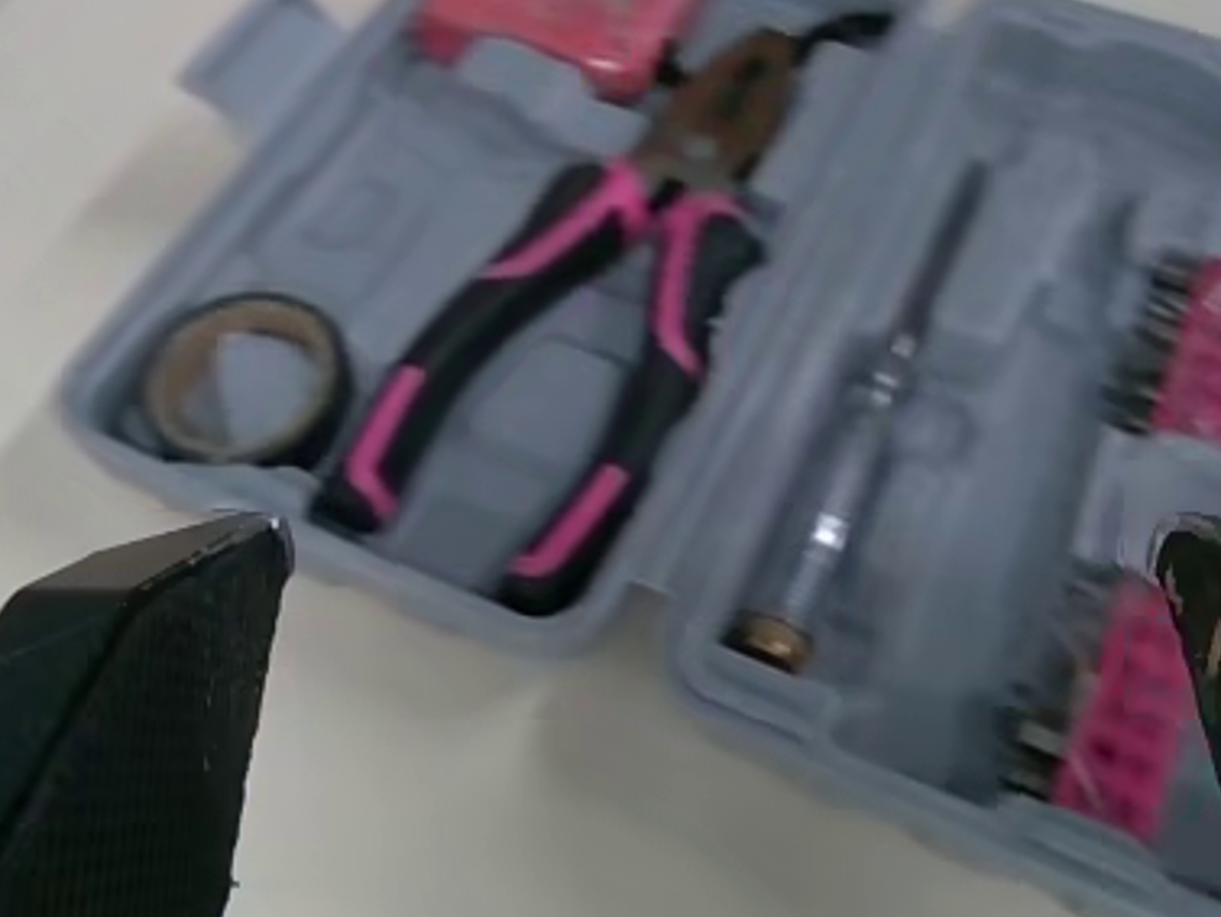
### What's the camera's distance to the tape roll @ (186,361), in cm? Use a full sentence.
The tape roll @ (186,361) has a depth from the camera of 26.1 cm.

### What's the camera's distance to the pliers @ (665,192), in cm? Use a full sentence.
The pliers @ (665,192) has a depth from the camera of 27.4 cm.

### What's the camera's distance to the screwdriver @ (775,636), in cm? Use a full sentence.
The screwdriver @ (775,636) has a depth from the camera of 21.9 cm.

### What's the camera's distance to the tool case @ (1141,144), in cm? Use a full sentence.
The tool case @ (1141,144) has a depth from the camera of 28.7 cm.

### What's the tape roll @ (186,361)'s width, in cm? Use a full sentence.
A grasp on the tape roll @ (186,361) requires a jaw opening of about 4.3 cm.

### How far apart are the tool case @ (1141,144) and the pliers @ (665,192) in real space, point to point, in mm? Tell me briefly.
Straight-line distance, the tool case @ (1141,144) to the pliers @ (665,192): 110 mm.

